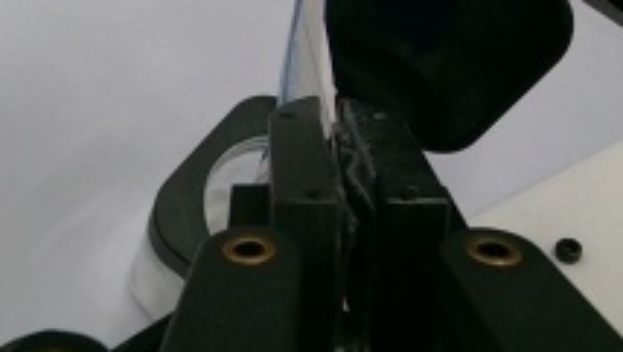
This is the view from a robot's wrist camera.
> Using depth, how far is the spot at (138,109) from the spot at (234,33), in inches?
2.9 in
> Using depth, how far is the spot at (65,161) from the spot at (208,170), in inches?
4.0 in
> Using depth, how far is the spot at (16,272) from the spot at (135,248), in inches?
1.9 in
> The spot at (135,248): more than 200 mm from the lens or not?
Yes
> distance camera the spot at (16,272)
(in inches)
9.8 in
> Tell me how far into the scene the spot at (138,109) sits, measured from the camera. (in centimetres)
30.1 cm
